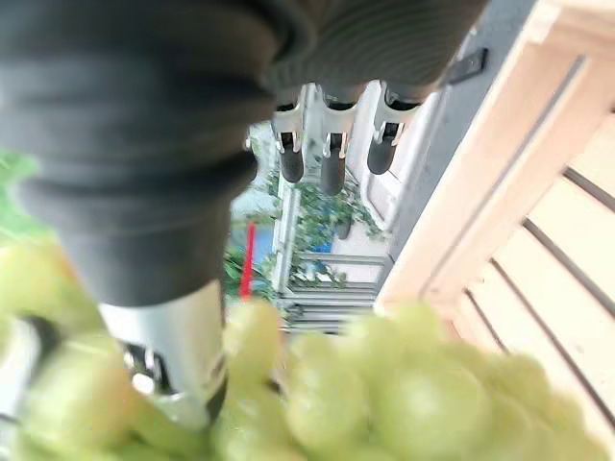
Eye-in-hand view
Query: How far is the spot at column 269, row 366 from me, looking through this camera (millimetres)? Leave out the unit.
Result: 88
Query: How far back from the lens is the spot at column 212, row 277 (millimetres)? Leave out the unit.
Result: 66
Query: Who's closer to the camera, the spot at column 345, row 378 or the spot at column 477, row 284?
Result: spot at column 345, row 378
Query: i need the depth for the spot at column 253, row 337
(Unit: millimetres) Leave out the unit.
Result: 91
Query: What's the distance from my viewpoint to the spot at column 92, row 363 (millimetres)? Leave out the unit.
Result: 82
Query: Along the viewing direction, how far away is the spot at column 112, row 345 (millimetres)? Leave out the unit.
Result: 87
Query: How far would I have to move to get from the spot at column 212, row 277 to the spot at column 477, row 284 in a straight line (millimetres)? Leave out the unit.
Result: 447
